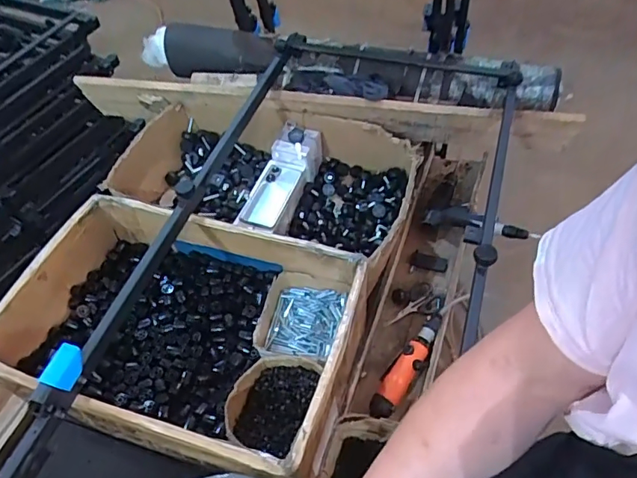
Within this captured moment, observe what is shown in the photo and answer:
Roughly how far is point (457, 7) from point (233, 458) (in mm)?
809

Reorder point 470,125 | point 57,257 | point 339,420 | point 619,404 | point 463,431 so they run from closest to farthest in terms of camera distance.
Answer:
point 619,404, point 463,431, point 339,420, point 57,257, point 470,125

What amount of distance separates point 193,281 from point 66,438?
0.324m

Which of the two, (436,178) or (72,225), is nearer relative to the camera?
(72,225)

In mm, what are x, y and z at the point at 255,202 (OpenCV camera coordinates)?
(-126, -74, 1009)

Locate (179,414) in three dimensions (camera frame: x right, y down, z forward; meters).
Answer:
(-0.221, 0.279, 0.801)

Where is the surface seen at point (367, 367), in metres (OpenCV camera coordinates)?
(0.089, 0.234, 0.917)

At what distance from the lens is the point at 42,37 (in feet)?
5.909

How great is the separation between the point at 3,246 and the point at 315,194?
3.671ft

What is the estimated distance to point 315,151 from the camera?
1.118 metres

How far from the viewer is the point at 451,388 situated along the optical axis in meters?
0.456

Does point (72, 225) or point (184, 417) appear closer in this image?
point (184, 417)

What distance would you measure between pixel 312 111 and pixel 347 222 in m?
0.260

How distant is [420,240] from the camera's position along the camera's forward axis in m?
1.065

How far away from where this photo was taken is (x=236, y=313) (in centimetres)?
90.3

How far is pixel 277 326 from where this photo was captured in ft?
2.909

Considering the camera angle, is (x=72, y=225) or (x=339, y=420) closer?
(x=339, y=420)

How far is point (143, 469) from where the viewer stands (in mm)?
834

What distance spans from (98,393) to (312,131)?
2.161ft

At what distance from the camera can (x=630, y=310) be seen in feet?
0.992

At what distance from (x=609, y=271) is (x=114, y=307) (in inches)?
31.18

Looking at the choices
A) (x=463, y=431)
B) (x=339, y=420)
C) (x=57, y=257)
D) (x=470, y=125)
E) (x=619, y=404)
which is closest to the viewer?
(x=619, y=404)

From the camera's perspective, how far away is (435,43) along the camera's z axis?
1028 mm
